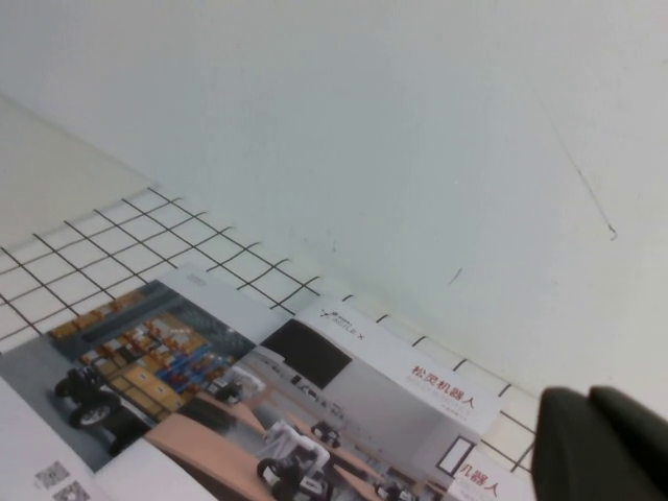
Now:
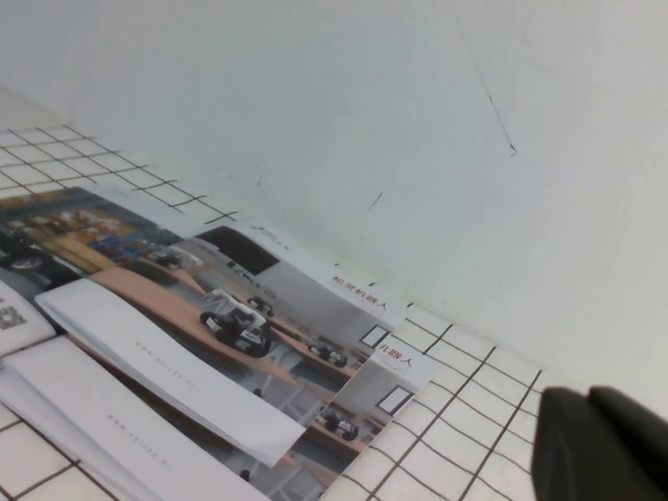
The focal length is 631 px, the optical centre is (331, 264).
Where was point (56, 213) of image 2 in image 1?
[131, 330]
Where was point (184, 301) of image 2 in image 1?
[241, 449]
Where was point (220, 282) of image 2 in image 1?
[282, 410]
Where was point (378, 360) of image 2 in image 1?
[457, 492]
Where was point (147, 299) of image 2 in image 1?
[203, 456]
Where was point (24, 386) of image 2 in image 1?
out of view
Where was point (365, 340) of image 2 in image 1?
[444, 464]
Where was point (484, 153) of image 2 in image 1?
[575, 235]
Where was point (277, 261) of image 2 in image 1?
[349, 360]
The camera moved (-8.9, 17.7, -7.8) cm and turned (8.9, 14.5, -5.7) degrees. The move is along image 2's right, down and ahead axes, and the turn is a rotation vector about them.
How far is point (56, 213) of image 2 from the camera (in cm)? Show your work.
Same point in image 1: (131, 330)
Lens distortion: small
Corrected for the turn = (131, 330) rotated by (-8.9, -14.5, 5.7) degrees = (-86, 415)
Disparity in y = 415 − 213 = 202 px
Pixels from centre = 415 − 264 = 151 px
Depth = (focal length × move down − pixels from centre × move ahead) / disparity = (631 × 17.7 − 151 × (-7.8)) / 202 = (11168.7 − (-1177.8)) / 202 = 12346.5 / 202 = 61.1 cm
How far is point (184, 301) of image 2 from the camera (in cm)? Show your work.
Same point in image 1: (241, 449)
Lens distortion: small
Corrected for the turn = (241, 449) rotated by (-8.9, -14.5, 5.7) degrees = (30, 562)
Disparity in y = 562 − 301 = 261 px
Pixels from centre = 562 − 264 = 298 px
Depth = (focal length × move down − pixels from centre × move ahead) / disparity = (631 × 17.7 − 298 × (-7.8)) / 261 = (11168.7 − (-2324.4)) / 261 = 13493.1 / 261 = 51.7 cm
